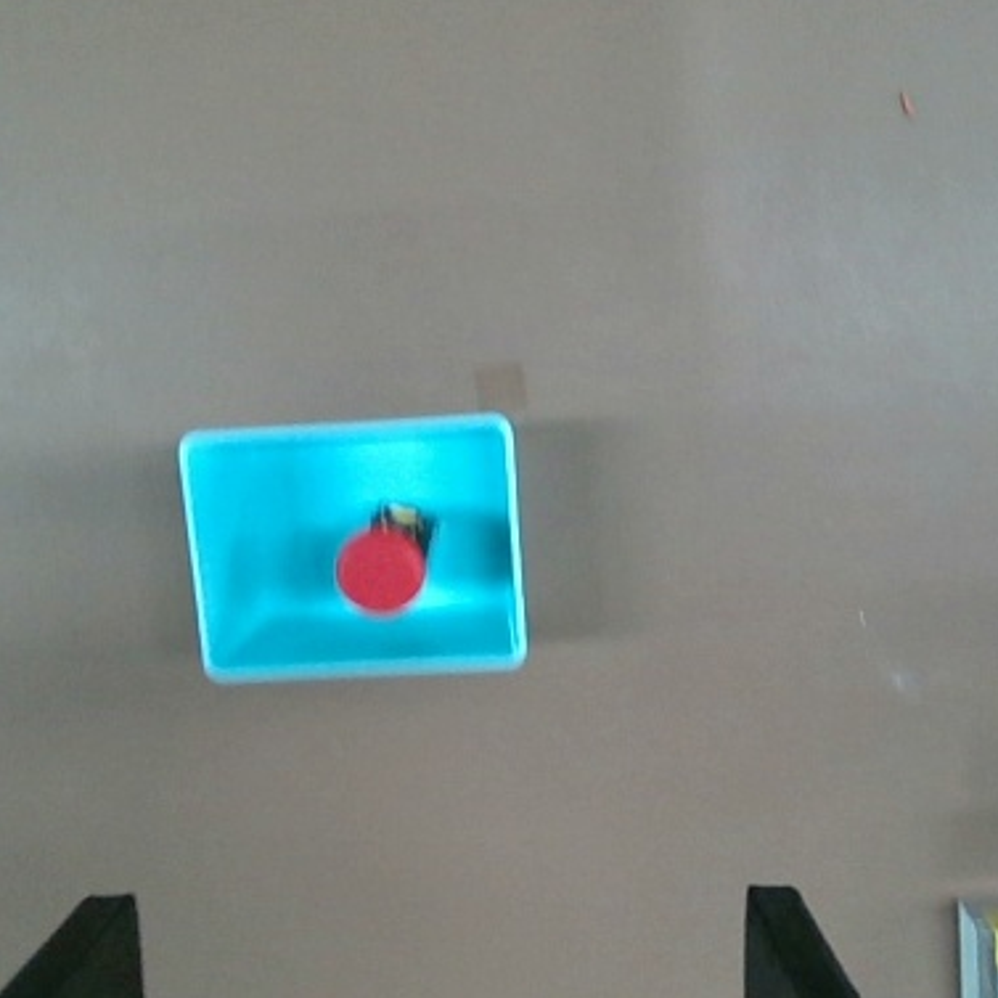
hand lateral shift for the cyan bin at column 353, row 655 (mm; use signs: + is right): -63
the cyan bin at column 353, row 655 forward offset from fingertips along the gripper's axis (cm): 30.3
